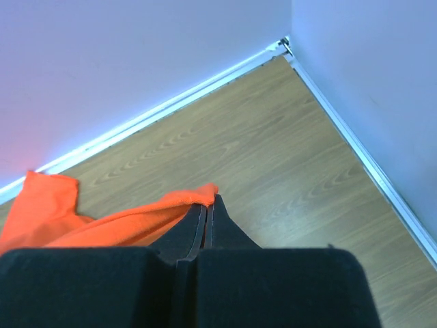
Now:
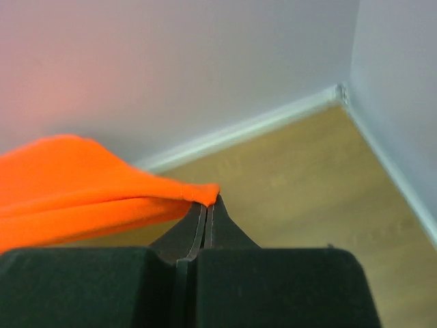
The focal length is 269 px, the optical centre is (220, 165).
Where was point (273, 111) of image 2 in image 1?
[217, 73]
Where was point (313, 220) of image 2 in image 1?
[271, 180]
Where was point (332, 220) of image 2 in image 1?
[288, 178]
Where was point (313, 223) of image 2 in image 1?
[270, 184]
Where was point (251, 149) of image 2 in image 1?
[200, 116]
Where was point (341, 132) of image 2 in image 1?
[287, 88]
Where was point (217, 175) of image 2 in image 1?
[169, 148]
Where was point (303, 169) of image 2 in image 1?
[255, 131]
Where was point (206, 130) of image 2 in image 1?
[149, 101]
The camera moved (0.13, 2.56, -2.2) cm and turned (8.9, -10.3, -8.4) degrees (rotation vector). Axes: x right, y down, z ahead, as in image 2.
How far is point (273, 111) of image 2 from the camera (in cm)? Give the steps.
Same point in image 1: (217, 73)
Lens distortion: small
Corrected for the turn = (217, 73) rotated by (-8.9, 10.3, 8.4) degrees = (275, 120)
Parallax in y = 120 - 111 = 9 px, too small to triangulate
Depth ≈ 64.1 cm
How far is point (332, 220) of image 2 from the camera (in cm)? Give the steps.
Same point in image 1: (288, 178)
Lens distortion: small
Corrected for the turn = (288, 178) rotated by (-8.9, 10.3, 8.4) degrees = (339, 237)
Parallax in y = 237 - 220 = 17 px
Pixels from centre = 237 - 165 = 72 px
Depth = (focal length * move down - pixels from centre * move ahead) / parallax = (269 * 2.56 - 72 * (-2.2)) / 17 = (688.64 - (-158.4)) / 17 = 847.04 / 17 = 49.8 cm
